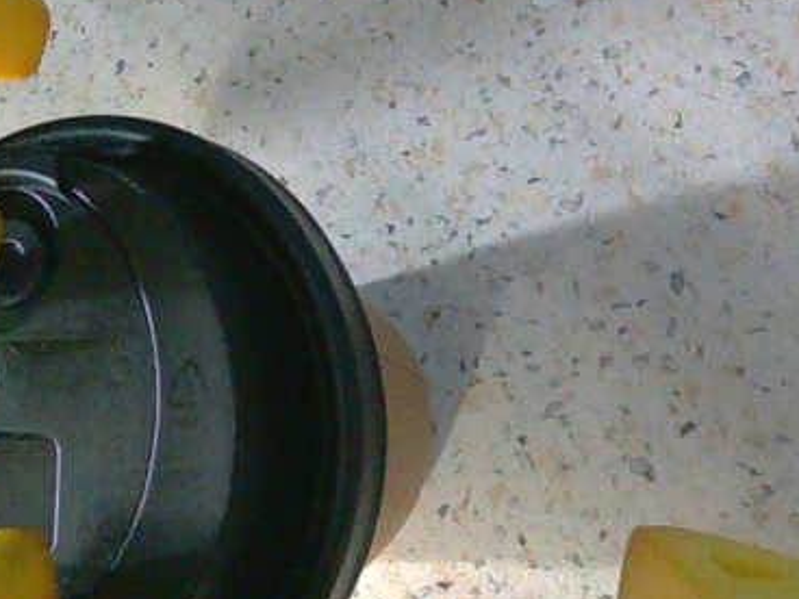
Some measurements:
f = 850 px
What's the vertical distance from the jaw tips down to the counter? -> 0.095 meters
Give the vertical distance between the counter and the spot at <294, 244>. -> 0.091 meters
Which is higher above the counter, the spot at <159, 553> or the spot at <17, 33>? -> The spot at <159, 553>
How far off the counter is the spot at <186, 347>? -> 0.102 meters
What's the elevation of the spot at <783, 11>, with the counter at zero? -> 0.000 meters
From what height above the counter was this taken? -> 0.186 meters
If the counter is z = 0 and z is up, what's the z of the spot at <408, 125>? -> 0.000 meters
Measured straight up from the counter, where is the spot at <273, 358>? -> 0.095 meters
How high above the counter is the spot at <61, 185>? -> 0.102 meters
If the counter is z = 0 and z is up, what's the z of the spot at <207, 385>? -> 0.101 meters
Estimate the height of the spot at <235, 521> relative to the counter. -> 0.100 meters
